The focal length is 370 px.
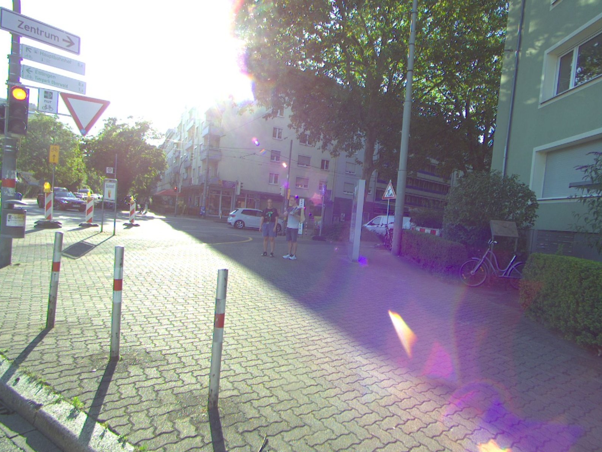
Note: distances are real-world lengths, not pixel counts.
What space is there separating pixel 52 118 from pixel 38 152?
6344mm

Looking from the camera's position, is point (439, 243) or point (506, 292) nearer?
point (506, 292)

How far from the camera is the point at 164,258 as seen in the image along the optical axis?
908 cm

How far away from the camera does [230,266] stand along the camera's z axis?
8698 mm

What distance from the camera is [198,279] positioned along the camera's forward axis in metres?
7.01

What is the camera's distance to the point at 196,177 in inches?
1923

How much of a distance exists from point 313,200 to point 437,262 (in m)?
38.9

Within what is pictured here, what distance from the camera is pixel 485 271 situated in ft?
26.6

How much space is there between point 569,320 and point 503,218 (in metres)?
4.98

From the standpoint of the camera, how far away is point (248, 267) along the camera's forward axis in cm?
868

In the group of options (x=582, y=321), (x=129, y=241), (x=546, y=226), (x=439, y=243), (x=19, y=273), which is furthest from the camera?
(x=129, y=241)

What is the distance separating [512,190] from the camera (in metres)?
9.38

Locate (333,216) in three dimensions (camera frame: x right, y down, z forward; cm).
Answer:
(446, -129, 5091)

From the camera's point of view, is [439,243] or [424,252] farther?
[424,252]

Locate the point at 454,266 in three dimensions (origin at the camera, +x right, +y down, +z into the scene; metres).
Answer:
(3.66, 0.93, 8.61)

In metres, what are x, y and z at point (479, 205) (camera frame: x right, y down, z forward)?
(4.40, -0.50, 8.92)

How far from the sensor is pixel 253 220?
2567 cm

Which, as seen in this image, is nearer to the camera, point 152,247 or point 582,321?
point 582,321

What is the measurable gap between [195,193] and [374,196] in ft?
83.4

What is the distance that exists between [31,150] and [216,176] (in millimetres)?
44501

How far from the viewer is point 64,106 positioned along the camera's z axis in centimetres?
720

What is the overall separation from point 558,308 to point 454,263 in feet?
12.1

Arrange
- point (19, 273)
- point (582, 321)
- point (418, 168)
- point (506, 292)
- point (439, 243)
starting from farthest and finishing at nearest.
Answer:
point (418, 168) → point (439, 243) → point (506, 292) → point (19, 273) → point (582, 321)
